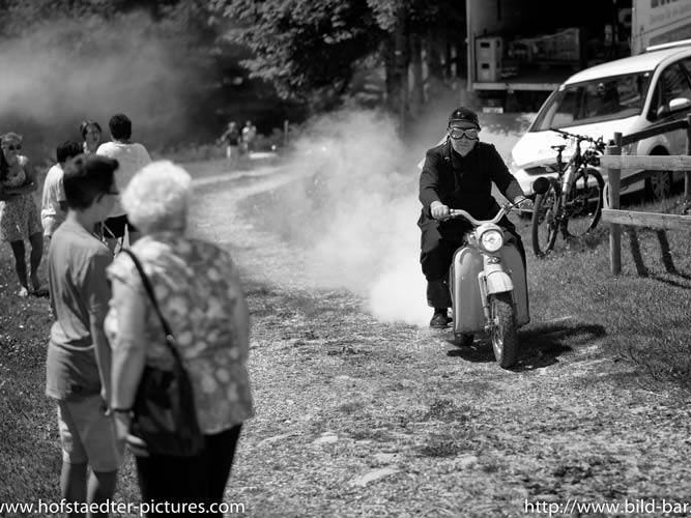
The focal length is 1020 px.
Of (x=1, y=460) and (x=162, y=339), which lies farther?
(x=1, y=460)

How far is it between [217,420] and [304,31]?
19.7 metres

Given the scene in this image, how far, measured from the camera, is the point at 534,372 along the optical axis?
714cm

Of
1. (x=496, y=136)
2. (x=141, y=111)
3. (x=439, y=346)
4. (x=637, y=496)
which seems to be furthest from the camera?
(x=141, y=111)

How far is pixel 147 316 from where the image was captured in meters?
3.59

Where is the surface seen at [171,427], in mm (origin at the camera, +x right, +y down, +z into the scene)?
(-605, 586, 3554)

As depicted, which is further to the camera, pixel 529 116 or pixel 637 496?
pixel 529 116

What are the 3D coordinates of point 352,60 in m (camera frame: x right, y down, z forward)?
(0.17, -4.65, 23.97)

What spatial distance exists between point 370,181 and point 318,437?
1102 cm

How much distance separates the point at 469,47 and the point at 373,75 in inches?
763

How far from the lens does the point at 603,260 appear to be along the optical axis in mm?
10423

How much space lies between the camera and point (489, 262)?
7508mm

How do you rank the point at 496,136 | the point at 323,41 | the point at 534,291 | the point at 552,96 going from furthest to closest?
1. the point at 323,41
2. the point at 496,136
3. the point at 552,96
4. the point at 534,291

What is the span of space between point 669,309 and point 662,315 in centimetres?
22

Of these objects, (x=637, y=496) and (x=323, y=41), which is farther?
(x=323, y=41)

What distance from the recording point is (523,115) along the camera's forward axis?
18158 mm

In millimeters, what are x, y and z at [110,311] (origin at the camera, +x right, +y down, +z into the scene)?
(-876, 195, 3806)

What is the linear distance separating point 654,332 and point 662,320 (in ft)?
0.98

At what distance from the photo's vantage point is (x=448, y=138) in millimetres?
8071

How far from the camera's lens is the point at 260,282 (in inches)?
479

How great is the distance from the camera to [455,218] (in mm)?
7981

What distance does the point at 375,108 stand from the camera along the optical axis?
32.4 meters

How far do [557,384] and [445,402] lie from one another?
0.80 metres
